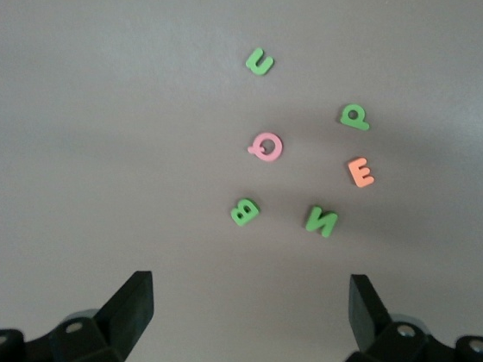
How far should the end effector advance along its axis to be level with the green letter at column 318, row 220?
23.0 centimeters

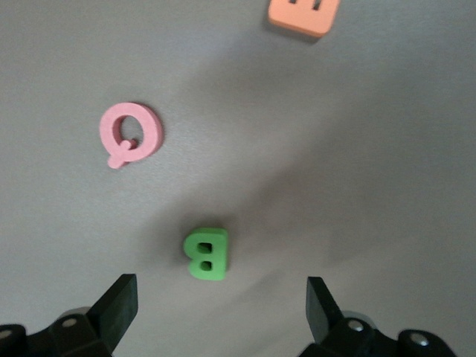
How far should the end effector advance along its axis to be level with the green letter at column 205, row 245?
1.5 centimeters

